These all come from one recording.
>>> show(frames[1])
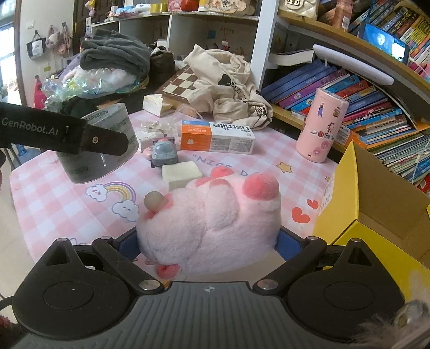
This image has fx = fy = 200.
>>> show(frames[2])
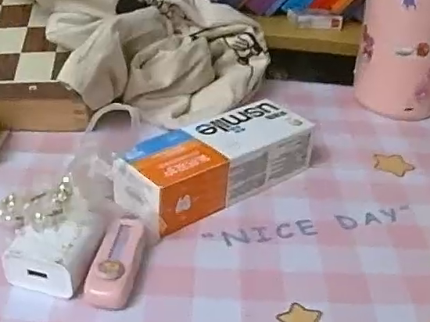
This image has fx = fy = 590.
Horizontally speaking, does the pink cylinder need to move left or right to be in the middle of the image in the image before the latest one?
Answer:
Left
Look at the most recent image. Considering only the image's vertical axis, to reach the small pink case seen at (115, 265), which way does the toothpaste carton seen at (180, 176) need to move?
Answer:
Down
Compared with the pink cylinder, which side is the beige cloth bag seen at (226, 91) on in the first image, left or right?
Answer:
Left
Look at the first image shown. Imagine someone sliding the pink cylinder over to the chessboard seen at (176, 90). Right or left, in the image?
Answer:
Left
